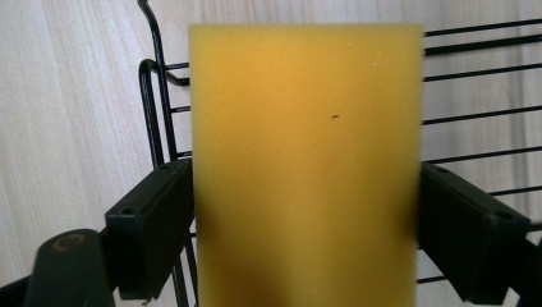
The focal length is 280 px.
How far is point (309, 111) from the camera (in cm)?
6.7
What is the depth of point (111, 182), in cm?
14.8
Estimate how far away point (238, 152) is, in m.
0.07
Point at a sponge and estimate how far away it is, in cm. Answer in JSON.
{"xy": [307, 128], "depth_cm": 6.7}
